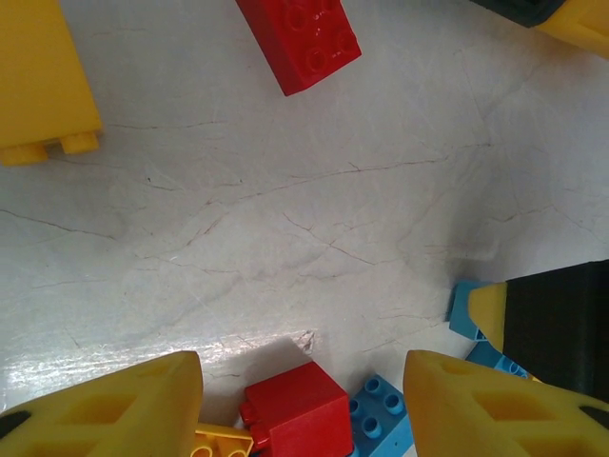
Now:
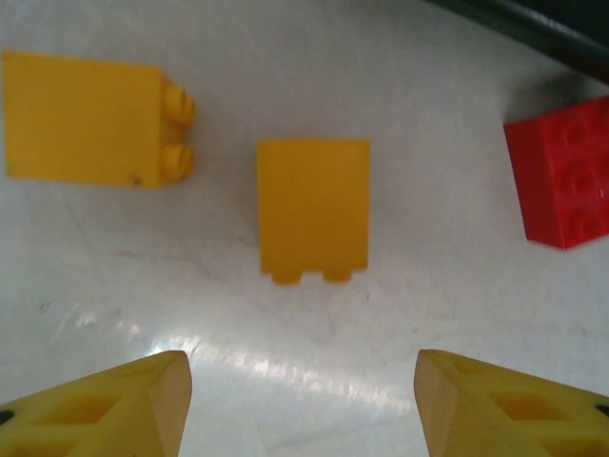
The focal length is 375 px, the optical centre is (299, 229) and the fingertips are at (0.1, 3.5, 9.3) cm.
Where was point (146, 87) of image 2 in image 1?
out of view
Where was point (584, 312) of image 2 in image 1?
[354, 152]
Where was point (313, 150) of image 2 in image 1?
out of view
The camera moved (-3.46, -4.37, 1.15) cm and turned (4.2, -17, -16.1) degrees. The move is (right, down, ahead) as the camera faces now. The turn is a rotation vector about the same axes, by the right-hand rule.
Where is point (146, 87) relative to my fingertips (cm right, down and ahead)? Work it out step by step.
Match in image 1: out of view, so can't triangulate
Estimated depth ~ 9.5 cm
Right of the camera = (x - centre x) * depth / focal length = (146 - 299) * 9.5 / 375 = -3.9 cm
Down from the camera = (y - centre y) * depth / focal length = (87 - 229) * 9.5 / 375 = -3.6 cm
Offset = (right, down, depth) - fingertips = (-3.9, -3.6, 9.5) - (0.1, 3.5, 9.3) = (-4.0, -7.1, 0.2) cm
Between the fingers? no
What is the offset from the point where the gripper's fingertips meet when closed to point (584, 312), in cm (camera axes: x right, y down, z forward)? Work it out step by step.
Match in image 1: (354, 152)
Lens distortion: small
With the camera's turn undone = (354, 152) rotated by (-4.2, 17, 16.1) degrees = (492, 210)
Parallax in y = 210 - 312 = -102 px
Pixels from centre = 210 - 229 = -19 px
Depth = (focal length * move down - pixels from centre * move ahead) / parallax = (375 * (-4.37) - (-19) * 1.15) / (-102) = (-1638.75 - (-21.85)) / (-102) = -1616.9 / (-102) = 15.9 cm
Right of the camera ~ 12.3 cm
Down from the camera ~ 3.6 cm
Offset = (right, down, depth) - fingertips = (12.3, 3.6, 15.9) - (0.1, 3.5, 9.3) = (12.2, 0.1, 6.6) cm
Between the fingers? no
